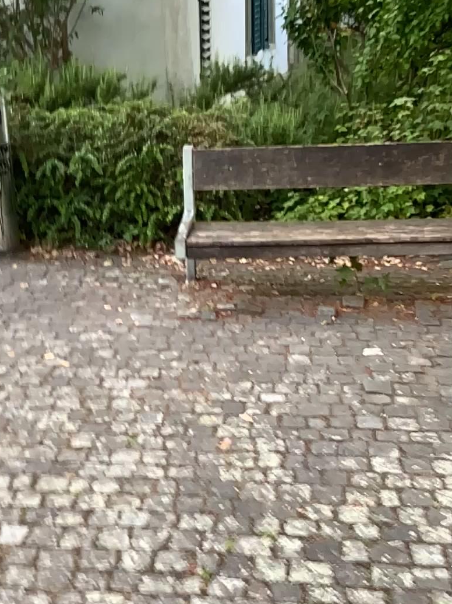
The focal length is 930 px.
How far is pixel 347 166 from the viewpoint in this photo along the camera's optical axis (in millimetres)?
4901

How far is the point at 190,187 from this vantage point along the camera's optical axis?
482 centimetres

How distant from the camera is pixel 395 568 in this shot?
8.21 feet

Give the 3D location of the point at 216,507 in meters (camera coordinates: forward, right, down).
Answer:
(2.80, -0.03, 0.62)

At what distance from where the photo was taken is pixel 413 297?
470cm

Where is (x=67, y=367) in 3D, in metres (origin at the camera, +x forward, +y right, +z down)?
(3.87, -0.66, 0.27)

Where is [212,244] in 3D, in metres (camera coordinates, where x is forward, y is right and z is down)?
(4.58, -0.07, -0.28)

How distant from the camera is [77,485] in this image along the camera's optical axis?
2.92 m

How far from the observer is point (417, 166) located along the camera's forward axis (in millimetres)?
4873

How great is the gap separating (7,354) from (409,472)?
1.86m

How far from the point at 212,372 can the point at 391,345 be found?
841mm

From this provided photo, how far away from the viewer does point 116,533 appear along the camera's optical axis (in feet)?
8.72

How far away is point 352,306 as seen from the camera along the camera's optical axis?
467 centimetres

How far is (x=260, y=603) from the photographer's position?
2.35 metres
